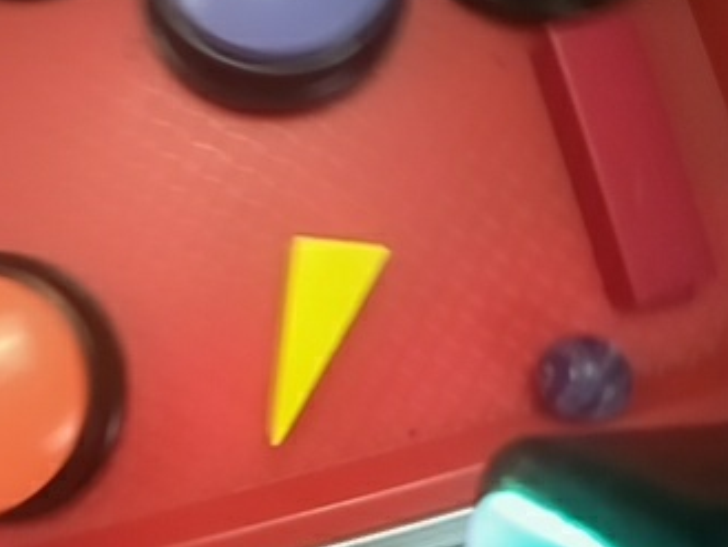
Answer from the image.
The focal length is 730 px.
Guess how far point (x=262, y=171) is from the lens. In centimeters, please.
24.3 cm

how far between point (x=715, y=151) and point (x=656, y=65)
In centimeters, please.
3.6 cm

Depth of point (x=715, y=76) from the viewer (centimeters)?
27.6 cm

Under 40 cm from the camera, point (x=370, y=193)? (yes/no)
yes

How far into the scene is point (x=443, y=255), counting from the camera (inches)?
9.9 in

